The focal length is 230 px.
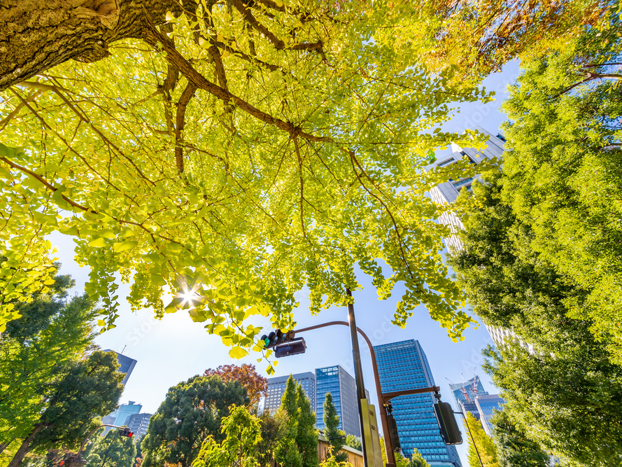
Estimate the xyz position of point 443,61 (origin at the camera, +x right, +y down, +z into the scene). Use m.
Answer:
(3.98, -5.21, 7.17)

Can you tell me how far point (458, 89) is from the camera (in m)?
3.14

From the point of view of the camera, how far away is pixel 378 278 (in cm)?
372

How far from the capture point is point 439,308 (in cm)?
305

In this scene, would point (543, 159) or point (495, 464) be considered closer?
point (543, 159)

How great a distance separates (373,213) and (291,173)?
1720 mm

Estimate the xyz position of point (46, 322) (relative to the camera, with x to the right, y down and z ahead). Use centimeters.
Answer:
(-1896, 632, 1588)

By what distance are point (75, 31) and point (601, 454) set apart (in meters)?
11.7

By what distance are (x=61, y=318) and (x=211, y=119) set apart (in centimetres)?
1961

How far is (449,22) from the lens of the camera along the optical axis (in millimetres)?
6564

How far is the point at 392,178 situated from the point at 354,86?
1507 millimetres

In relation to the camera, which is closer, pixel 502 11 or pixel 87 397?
pixel 502 11

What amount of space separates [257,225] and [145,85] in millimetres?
3108

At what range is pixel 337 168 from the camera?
412cm

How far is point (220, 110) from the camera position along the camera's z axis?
3870 mm

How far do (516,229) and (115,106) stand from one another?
1196cm

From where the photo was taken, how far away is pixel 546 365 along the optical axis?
7.42m

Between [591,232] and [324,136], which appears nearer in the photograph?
[324,136]

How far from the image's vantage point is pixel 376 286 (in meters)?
3.71

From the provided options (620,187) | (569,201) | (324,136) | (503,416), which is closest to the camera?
(324,136)

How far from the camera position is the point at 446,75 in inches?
121

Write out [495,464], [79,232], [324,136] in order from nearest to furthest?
[79,232]
[324,136]
[495,464]

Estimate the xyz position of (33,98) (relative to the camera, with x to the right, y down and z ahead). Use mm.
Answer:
(-3312, -1609, 2632)
